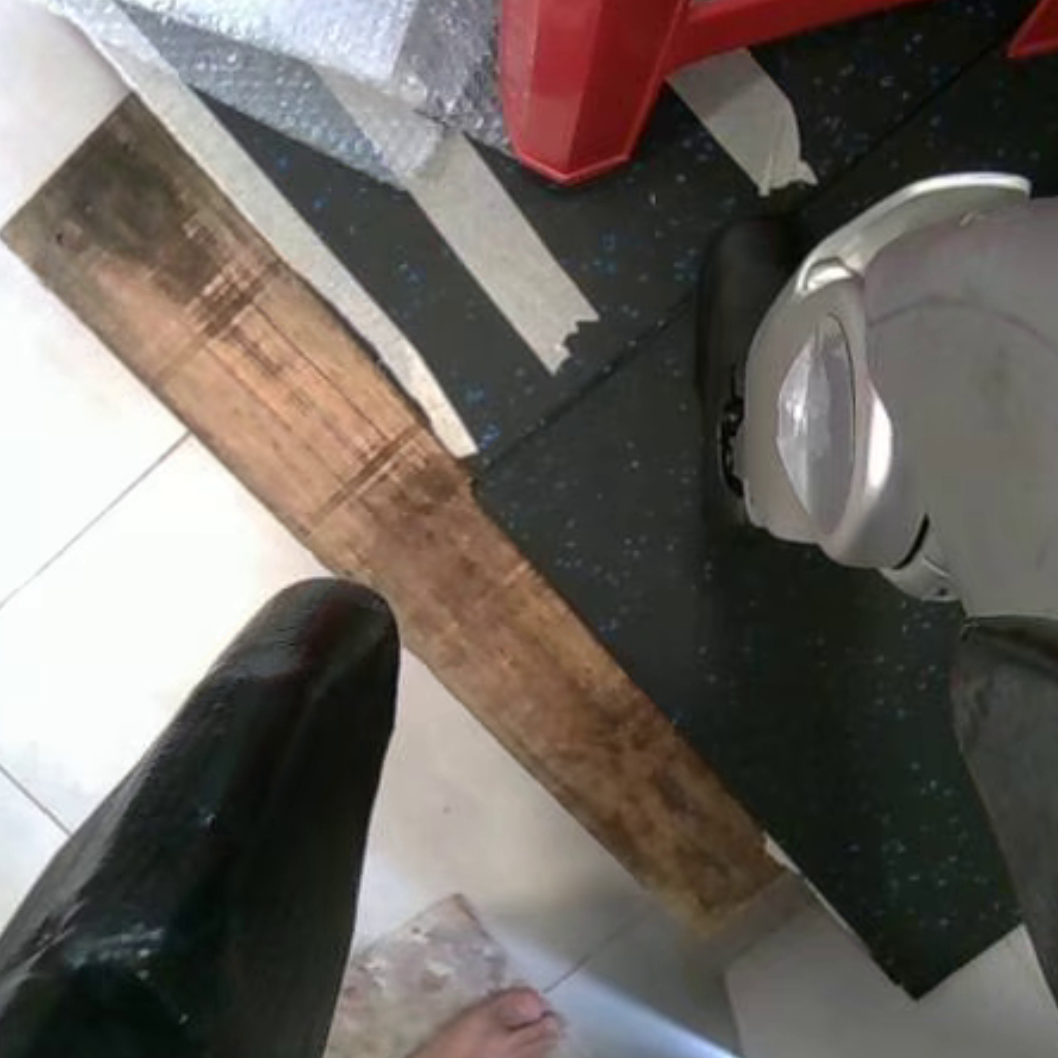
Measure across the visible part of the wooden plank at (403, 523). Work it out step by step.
Physical span: about 68.5 cm
Edges: (66, 165), (753, 895)
Apparent span = sqrt((753 - 66)^2 + (895 - 165)^2) = 1002 px
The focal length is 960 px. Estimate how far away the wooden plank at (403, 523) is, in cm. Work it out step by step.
Distance from the camera = focal length * physical span / apparent span = 960 * 68.5 / 1002 = 65.6 cm
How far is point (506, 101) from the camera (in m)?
0.513
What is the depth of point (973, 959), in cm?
67.0
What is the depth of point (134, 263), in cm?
61.5
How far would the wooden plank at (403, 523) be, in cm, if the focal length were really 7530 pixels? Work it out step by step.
Distance from the camera = focal length * physical span / apparent span = 7530 * 68.5 / 1002 = 514.8 cm
